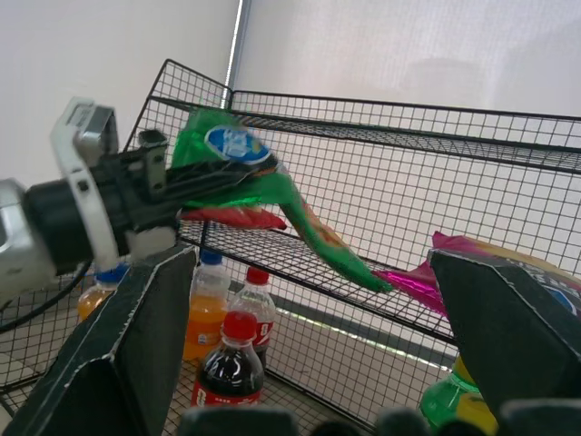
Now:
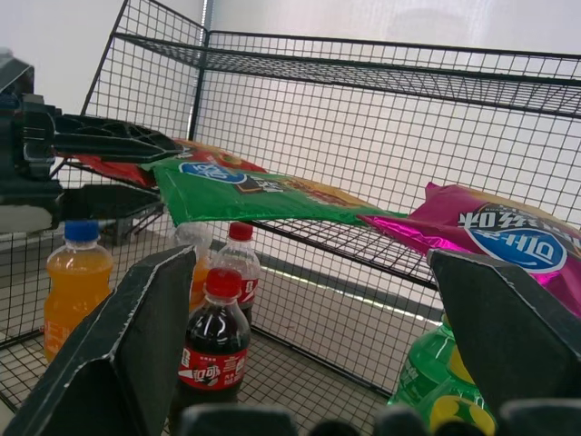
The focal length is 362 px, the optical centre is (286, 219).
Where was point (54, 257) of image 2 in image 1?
[85, 296]
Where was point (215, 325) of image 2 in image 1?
[230, 367]
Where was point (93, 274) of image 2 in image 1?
hidden
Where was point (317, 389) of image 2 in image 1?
out of view
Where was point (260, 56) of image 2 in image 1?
[278, 124]
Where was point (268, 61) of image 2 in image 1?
[284, 127]
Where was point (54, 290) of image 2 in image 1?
hidden
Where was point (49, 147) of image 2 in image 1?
moved
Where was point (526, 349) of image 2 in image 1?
on the gripper
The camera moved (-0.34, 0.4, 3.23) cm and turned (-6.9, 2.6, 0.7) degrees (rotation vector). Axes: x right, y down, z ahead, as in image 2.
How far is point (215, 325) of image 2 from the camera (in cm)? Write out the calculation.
Same point in image 1: (230, 367)
Lens distortion: small
Without the rotation = (230, 367) rotated by (6.9, -2.6, -0.7) degrees = (217, 320)
Shift in y = 320 - 325 = -5 px, too small to triangulate
Depth ~ 29.2 cm
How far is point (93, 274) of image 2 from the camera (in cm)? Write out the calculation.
Same point in image 1: hidden, so can't triangulate
Depth ~ 32.7 cm
